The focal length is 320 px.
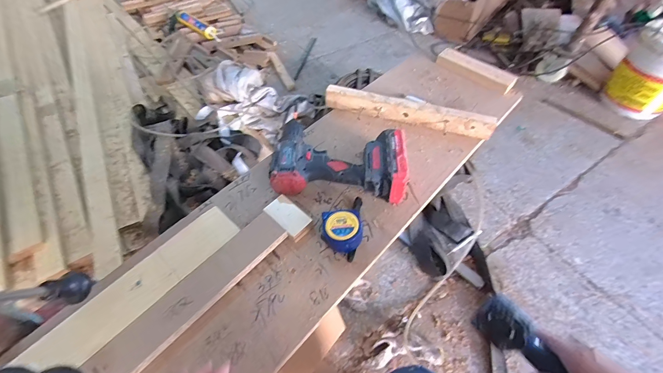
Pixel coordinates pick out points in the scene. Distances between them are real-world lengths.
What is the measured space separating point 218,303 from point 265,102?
987 millimetres

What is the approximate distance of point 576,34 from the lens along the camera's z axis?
52.74 inches

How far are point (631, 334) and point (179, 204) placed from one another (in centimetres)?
125.6

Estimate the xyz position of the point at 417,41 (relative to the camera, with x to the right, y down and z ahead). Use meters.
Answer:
(0.423, -0.716, 1.586)

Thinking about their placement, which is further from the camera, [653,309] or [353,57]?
[353,57]

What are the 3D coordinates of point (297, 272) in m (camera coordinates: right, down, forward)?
(-0.050, 0.128, 0.480)

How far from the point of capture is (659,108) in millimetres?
1292

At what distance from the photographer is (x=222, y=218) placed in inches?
19.94

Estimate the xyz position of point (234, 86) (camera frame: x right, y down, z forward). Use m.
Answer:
(-0.371, -0.385, 1.240)

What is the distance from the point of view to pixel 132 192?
0.978m

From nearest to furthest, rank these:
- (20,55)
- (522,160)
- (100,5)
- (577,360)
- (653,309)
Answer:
(577,360)
(653,309)
(522,160)
(20,55)
(100,5)

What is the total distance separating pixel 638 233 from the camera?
3.297 feet

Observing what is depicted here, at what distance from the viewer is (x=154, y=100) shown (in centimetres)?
129.8

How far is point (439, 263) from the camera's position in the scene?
901 millimetres

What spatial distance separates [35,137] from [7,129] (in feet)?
0.309

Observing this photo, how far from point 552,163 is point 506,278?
1.775 feet

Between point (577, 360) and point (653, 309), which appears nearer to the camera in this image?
point (577, 360)

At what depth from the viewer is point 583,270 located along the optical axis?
0.931 meters

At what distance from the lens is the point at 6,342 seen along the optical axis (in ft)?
1.431

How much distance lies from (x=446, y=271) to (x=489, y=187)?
38.9 centimetres

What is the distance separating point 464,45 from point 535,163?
0.796 m

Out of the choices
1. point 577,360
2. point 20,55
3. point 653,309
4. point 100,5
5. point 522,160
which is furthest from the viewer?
point 100,5

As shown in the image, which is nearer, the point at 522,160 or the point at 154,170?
the point at 154,170
